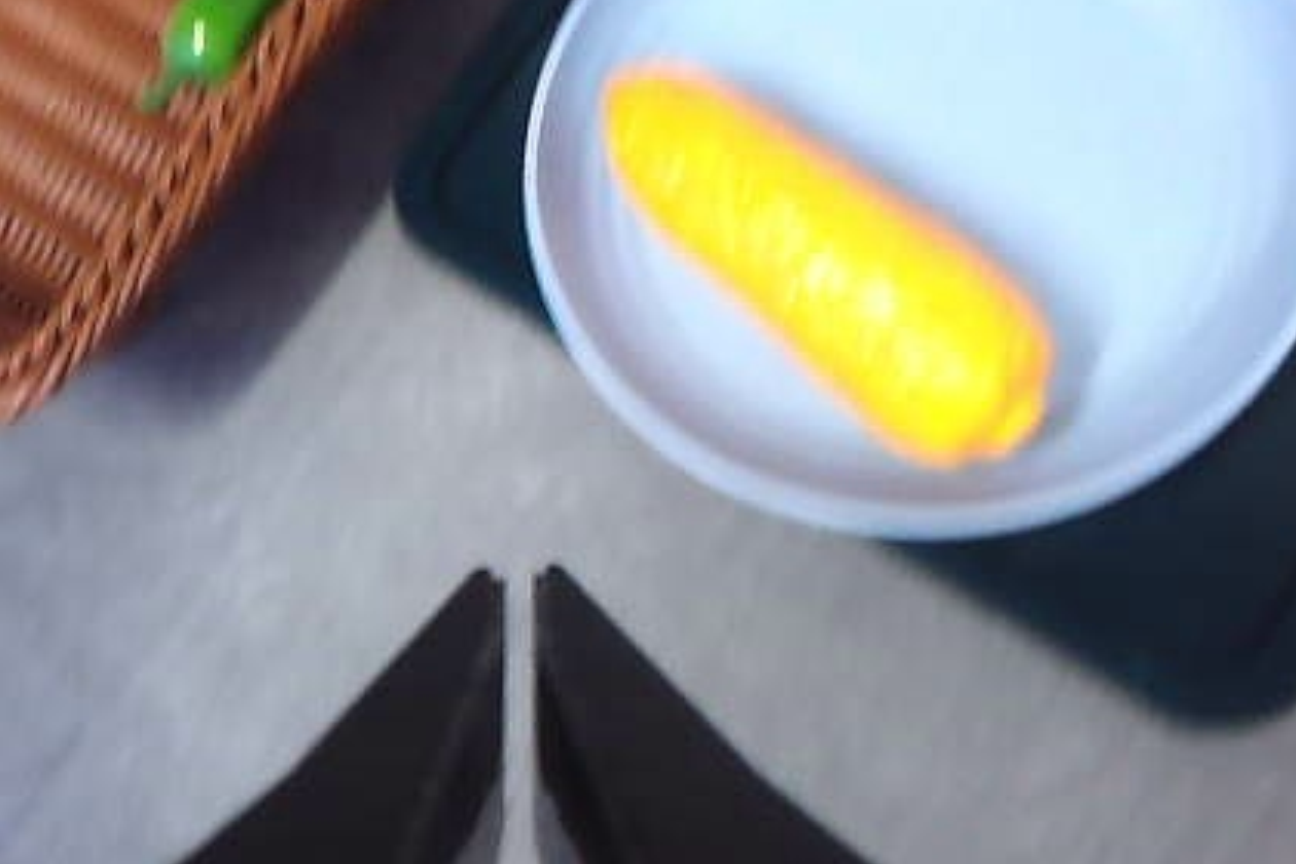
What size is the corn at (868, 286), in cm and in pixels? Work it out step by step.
Real size ≈ 13.7 cm
Edge pixels: (634, 68), (1029, 437)
Size in the image = √((1029 - 634)² + (437 - 68)²) = 541 px
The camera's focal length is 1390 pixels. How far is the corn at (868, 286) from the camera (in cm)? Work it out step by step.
Distance from the camera = focal length × real size / size in the image = 1390 × 13.7 / 541 = 35.2 cm
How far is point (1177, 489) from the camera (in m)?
0.33
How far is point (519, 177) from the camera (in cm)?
41.0
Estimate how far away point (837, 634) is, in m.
0.34
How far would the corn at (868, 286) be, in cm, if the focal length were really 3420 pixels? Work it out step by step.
Distance from the camera = focal length × real size / size in the image = 3420 × 13.7 / 541 = 86.6 cm
